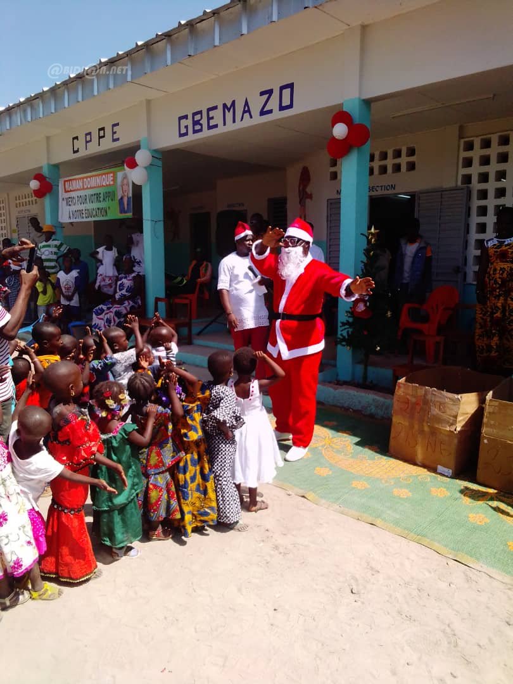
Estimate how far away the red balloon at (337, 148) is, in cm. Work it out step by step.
Opposite edges: (326, 148), (350, 148)
True size ≈ 23.8 cm
Size in the image = 350 - 326 = 24 px
Focal length ≈ 510 px
Distance from the camera = focal length * true size / size in the image = 510 * 23.8 / 24 = 505.8 cm
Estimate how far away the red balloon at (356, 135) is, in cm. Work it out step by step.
Opposite edges: (358, 123), (358, 148)
True size ≈ 23.9 cm
Size in the image = 148 - 123 = 25 px
Distance from the camera = focal length * true size / size in the image = 510 * 23.9 / 25 = 487.6 cm
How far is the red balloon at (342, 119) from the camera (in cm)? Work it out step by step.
Opposite edges: (330, 121), (353, 121)
True size ≈ 22.0 cm
Size in the image = 353 - 330 = 23 px
Distance from the camera = focal length * true size / size in the image = 510 * 22.0 / 23 = 487.8 cm
